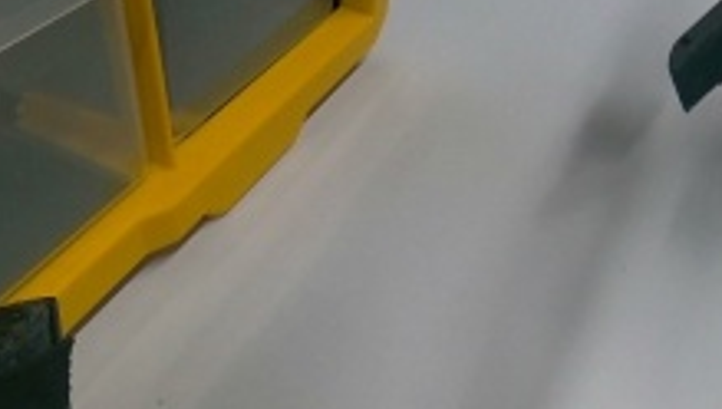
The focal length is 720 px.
Query: what depth is the surface at column 100, row 14 at
Result: 0.177 m
Query: what depth is the surface at column 1, row 80 at
Result: 0.155 m
Query: what depth is the surface at column 555, row 150 at
Result: 0.284 m
